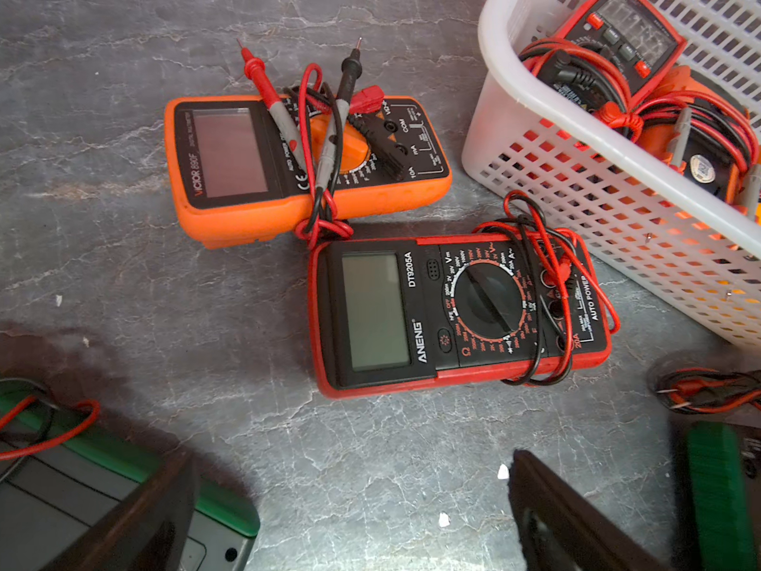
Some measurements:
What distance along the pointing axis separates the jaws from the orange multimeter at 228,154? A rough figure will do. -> approximately 13 cm
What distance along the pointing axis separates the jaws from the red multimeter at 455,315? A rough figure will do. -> approximately 10 cm
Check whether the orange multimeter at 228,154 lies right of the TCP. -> nope
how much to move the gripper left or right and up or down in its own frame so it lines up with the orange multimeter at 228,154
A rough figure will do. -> left: 7 cm and up: 7 cm
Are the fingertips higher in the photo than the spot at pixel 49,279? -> nope
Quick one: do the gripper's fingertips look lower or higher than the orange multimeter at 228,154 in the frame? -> lower
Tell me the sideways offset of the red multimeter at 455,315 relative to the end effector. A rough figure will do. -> right: 6 cm
